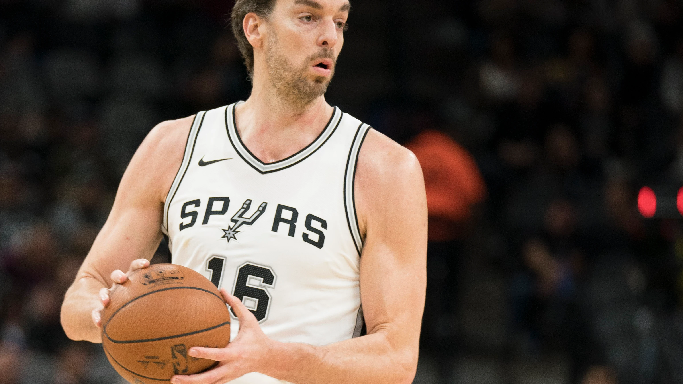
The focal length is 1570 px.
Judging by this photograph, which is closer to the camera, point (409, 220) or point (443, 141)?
point (409, 220)

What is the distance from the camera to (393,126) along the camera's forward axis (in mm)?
16219

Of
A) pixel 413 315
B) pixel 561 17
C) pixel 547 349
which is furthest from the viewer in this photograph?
pixel 561 17

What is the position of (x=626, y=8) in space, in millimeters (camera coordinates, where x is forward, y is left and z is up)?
(19937, -3634, 2341)

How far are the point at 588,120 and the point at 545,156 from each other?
33.1 inches

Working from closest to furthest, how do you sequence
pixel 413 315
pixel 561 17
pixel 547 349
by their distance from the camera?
1. pixel 413 315
2. pixel 547 349
3. pixel 561 17

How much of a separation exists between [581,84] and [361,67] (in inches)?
175

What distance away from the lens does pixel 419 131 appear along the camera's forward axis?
1565cm

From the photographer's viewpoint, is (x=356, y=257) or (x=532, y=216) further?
(x=532, y=216)

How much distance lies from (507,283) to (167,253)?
9.93 meters

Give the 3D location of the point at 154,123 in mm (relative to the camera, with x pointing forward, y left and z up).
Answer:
(18719, 2238, 819)

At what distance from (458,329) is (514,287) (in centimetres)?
69

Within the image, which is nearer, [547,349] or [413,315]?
[413,315]

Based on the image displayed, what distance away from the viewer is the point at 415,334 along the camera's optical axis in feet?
18.8

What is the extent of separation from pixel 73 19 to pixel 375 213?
1498 cm

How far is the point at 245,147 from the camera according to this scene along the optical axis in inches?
243

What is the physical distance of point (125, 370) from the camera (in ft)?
16.4

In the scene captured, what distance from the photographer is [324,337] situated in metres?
5.77

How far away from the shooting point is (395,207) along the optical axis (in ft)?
18.9

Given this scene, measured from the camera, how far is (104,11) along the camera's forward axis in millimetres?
20437

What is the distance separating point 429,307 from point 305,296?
31.5 ft

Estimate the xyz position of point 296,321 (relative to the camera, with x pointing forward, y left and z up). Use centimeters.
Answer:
(569, 16, -47)

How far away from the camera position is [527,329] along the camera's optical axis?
49.5 feet
